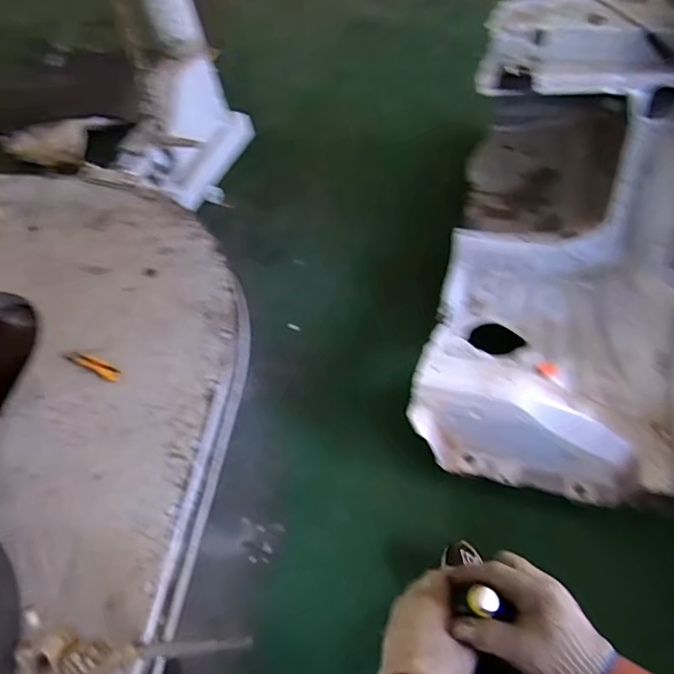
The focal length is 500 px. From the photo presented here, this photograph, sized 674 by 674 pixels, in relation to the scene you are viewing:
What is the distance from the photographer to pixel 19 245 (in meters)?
1.535

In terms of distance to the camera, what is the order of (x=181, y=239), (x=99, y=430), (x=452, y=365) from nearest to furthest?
(x=99, y=430) → (x=452, y=365) → (x=181, y=239)

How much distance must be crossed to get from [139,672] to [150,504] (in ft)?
0.978

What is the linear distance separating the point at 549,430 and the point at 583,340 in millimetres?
349

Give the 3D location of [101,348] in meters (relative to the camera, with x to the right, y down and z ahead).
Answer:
(-0.572, 0.031, 1.308)

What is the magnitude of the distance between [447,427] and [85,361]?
945 mm

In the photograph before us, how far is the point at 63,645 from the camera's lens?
0.810m

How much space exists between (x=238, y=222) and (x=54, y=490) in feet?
4.472

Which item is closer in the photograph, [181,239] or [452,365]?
[452,365]

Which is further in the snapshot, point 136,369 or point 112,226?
point 112,226

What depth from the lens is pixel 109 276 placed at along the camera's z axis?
1456 millimetres

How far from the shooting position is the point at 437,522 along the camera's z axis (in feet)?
4.538

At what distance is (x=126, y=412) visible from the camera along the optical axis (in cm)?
118.6

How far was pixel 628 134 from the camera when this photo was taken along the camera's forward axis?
4.643ft

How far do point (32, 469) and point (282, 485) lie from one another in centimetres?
68.5

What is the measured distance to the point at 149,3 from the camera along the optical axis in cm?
166.7

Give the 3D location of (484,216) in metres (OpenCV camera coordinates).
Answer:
(0.553, -0.447, 1.844)

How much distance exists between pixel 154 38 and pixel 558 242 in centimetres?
144.7

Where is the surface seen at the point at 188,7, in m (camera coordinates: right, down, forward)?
(-0.460, -1.039, 1.698)

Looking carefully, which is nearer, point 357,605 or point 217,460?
point 217,460

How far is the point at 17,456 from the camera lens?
111.4 cm

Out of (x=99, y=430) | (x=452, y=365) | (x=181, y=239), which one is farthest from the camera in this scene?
(x=181, y=239)

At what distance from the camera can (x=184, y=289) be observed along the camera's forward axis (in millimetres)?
1376
